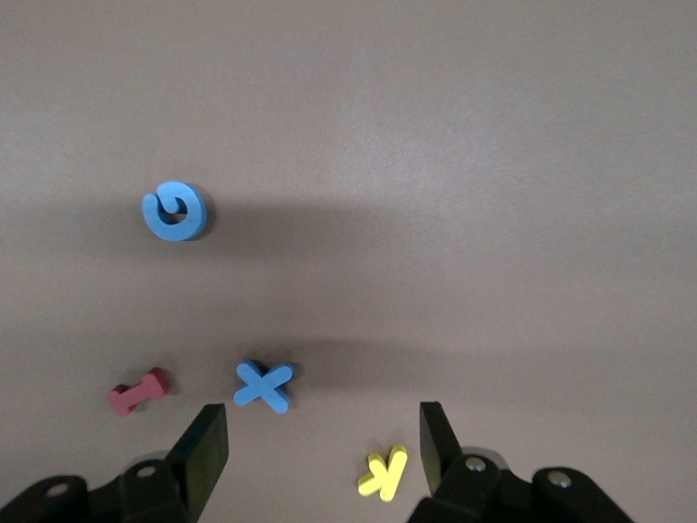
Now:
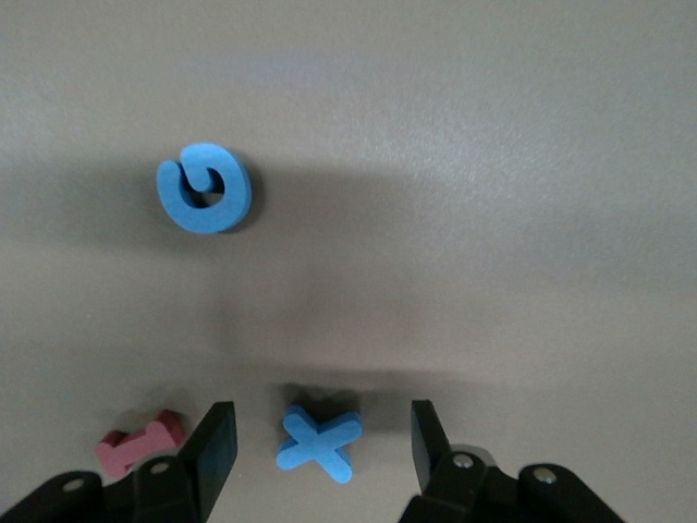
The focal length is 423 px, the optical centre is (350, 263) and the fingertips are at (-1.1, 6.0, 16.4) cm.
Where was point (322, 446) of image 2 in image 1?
[265, 386]
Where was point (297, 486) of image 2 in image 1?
[250, 418]
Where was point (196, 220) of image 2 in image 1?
[169, 232]
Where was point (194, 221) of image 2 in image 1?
[168, 233]
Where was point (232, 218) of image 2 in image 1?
[193, 230]
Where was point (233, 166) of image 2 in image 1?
[192, 195]
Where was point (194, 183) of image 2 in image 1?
[167, 208]
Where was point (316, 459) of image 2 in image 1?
[261, 396]
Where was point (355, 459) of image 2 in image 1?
[289, 394]
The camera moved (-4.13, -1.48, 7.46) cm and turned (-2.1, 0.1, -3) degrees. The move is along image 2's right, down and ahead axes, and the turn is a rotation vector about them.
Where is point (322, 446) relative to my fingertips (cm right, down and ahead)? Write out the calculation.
In image 1: (265, 386)
Lens distortion: small
With the camera's turn undone = (265, 386) rotated by (2.1, -0.1, 3) degrees = (259, 365)
Parallax in y = 365 - 446 = -81 px
Pixels from centre = 365 - 263 = 102 px
Depth = (focal length × move down - pixels from centre × move ahead) / parallax = (423 × (-1.48) - 102 × 7.46) / (-81) = (-626.04 - 760.92) / (-81) = -1386.96 / (-81) = 17.1 cm
Right of the camera = (x - centre x) × depth / focal length = (322 - 350) × 17.1 / 423 = -1.1 cm
Down from the camera = (y - centre y) × depth / focal length = (446 - 263) × 17.1 / 423 = 7.4 cm
From the fingertips = (right, down, depth) - fingertips = (-1.1, 7.4, 17.1) - (-1.1, 6.0, 16.4) = (0.0, 1.4, 0.7) cm
If I closed now, would that point be between the fingertips? maybe
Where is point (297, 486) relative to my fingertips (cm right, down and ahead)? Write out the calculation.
In image 1: (250, 418)
Lens distortion: small
With the camera's turn undone = (250, 418) rotated by (2.1, -0.1, 3) degrees = (243, 395)
Parallax in y = 395 - 486 = -91 px
Pixels from centre = 395 - 263 = 132 px
Depth = (focal length × move down - pixels from centre × move ahead) / parallax = (423 × (-1.48) - 132 × 7.46) / (-91) = (-626.04 - 984.72) / (-91) = -1610.76 / (-91) = 17.7 cm
Right of the camera = (x - centre x) × depth / focal length = (297 - 350) × 17.7 / 423 = -2.2 cm
Down from the camera = (y - centre y) × depth / focal length = (486 - 263) × 17.7 / 423 = 9.3 cm
From the fingertips = (right, down, depth) - fingertips = (-2.2, 9.3, 17.7) - (-1.1, 6.0, 16.4) = (-1.1, 3.3, 1.3) cm
If I closed now, would that point be between the fingertips? no
